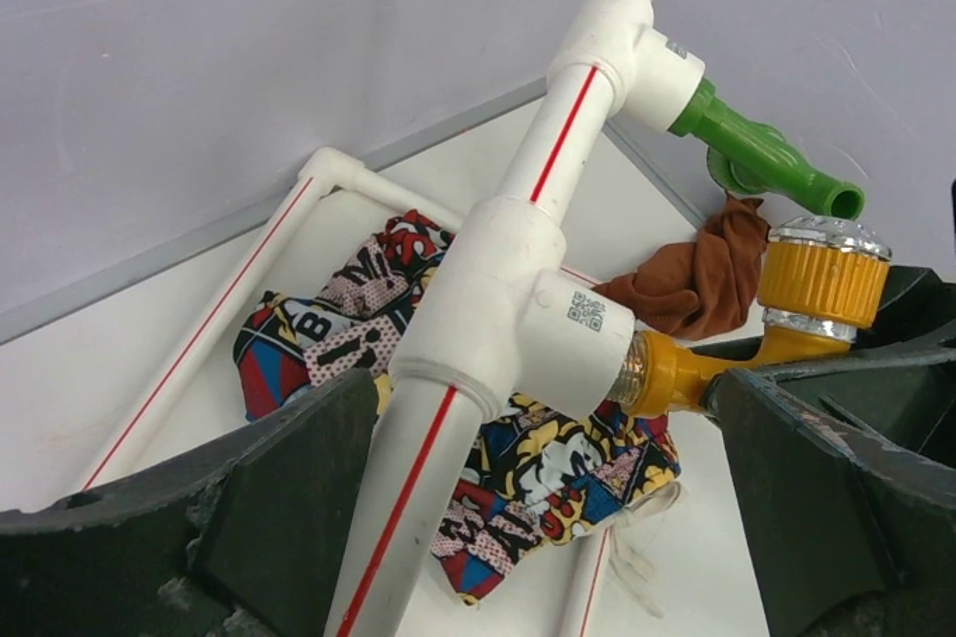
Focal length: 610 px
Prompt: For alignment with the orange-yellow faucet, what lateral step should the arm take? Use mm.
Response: right: 87 mm

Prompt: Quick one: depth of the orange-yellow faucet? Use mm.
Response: approx. 191 mm

